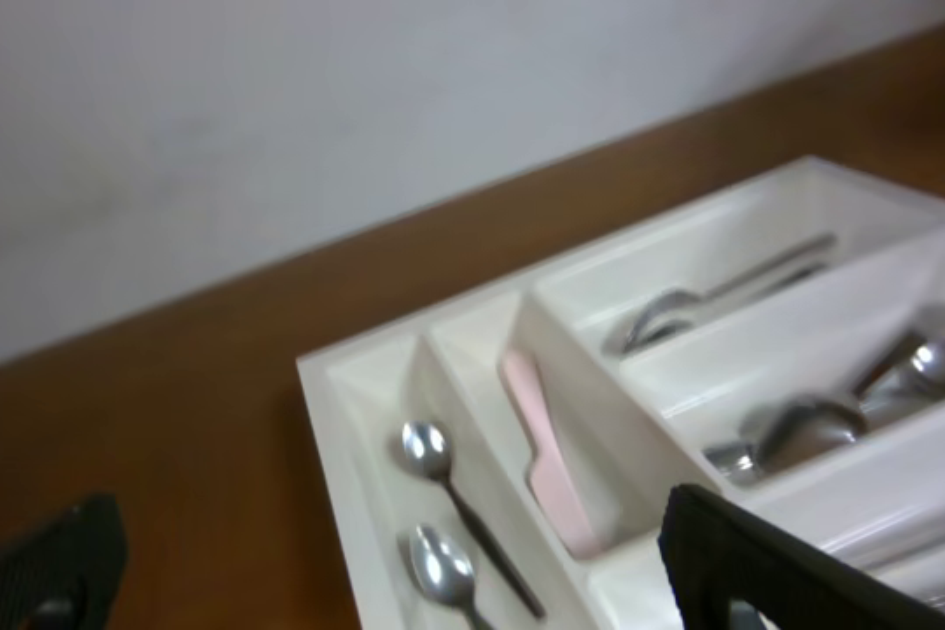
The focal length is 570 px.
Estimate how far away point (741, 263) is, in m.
0.441
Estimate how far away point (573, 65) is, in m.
0.621
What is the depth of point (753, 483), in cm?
29.7
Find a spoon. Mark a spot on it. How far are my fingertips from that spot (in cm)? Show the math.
Where the fingertips would meet: at (392, 517), depth ≈ 9.5 cm
Spoon: at (440, 560), depth ≈ 29.3 cm
Ahead = object depth - fingertip depth = 29.3 - 9.5 = 19.8 cm
Right of the fingertips ≈ 2.3 cm
Down from the fingertips ≈ 9.3 cm
Distance = √(ahead² + right² + down²) = √(19.8² + 2.3² + 9.3²) = 22.0 cm
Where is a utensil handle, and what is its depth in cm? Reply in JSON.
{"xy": [471, 518], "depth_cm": 32.8}
